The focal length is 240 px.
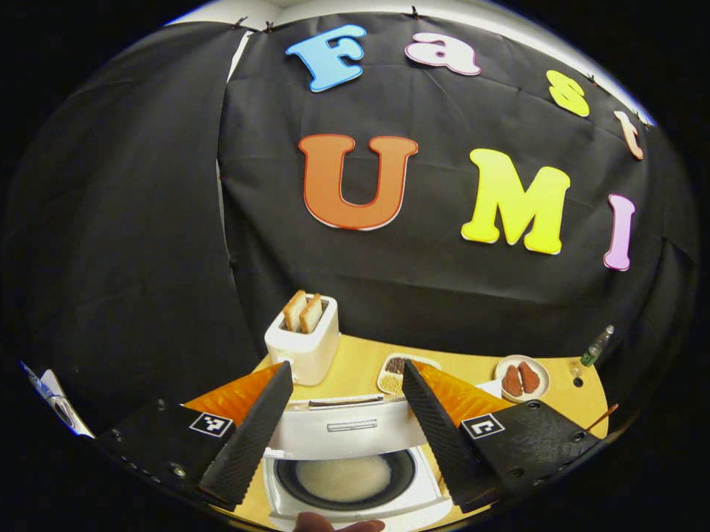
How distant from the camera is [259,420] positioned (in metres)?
0.081

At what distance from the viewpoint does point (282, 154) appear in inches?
22.94

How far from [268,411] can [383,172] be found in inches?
24.00

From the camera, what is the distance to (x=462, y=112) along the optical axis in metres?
0.454

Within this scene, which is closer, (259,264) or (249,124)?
(249,124)

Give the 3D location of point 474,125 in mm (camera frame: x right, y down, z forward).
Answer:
(318, -427, 465)

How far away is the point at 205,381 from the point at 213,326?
0.255 m

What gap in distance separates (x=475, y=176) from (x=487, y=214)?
0.123 m

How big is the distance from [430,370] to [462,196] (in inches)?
22.11

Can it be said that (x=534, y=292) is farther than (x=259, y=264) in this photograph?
No

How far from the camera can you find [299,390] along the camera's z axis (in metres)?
0.473

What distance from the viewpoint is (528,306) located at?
0.594 metres

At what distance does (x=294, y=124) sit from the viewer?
1.793ft

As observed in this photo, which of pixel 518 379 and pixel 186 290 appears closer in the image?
pixel 518 379

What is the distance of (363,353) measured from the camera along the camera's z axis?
61.2 centimetres

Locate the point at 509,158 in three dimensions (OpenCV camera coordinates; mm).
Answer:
(422, -336, 478)

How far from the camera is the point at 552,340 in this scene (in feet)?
1.966

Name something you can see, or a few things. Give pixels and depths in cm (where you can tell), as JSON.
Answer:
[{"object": "toaster", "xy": [302, 343], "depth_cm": 43.1}, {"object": "rice cooker", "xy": [352, 473]}, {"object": "divided dish", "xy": [395, 373], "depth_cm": 53.1}]
